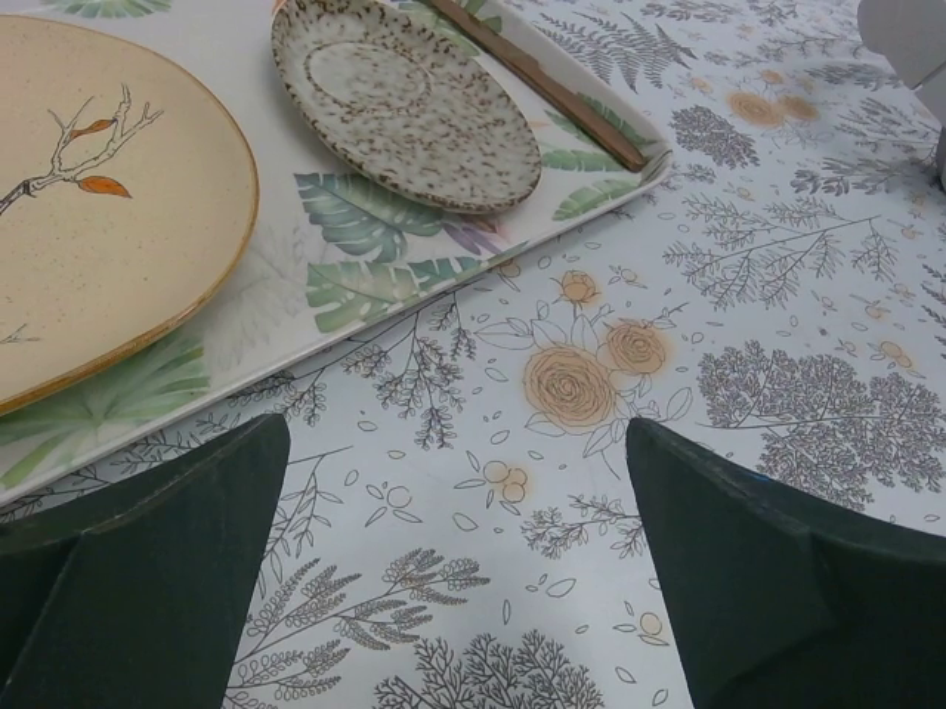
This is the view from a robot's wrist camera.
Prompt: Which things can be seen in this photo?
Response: There is a round plate, a smaller speckled dish and a thin brown stick on a leaf-patterned tray, all on a botanical-print tablecloth, with dark gripper fingers in front.

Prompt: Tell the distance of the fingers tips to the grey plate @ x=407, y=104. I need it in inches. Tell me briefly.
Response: My estimate: 8.6 inches.

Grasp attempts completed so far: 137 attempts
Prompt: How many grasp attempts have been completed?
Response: 137 attempts

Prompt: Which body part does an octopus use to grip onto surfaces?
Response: An octopus grips surfaces with the suckers on its arms.

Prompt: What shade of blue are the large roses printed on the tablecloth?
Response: The printed roses aren't blue; they are a pale orange or tan colour.

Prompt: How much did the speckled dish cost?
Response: The photo can't tell us what the dish cost.

